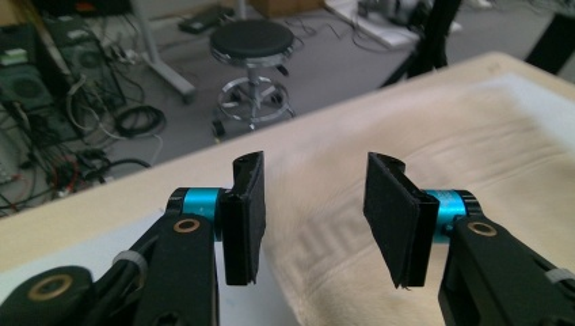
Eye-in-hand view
Find the distance between the cream towel at (434, 163) and the camera. Answer: 0.35 m
Between point (365, 21) and point (336, 60), what's closest to the camera? Answer: point (336, 60)
Can you tell how far point (364, 160) is from the camera? Answer: 0.35 m
Estimate how far from the lens point (277, 64) is. Answer: 1.04 m
From the camera's point of view, which is nearer: point (541, 25) or point (316, 99)? Answer: point (316, 99)
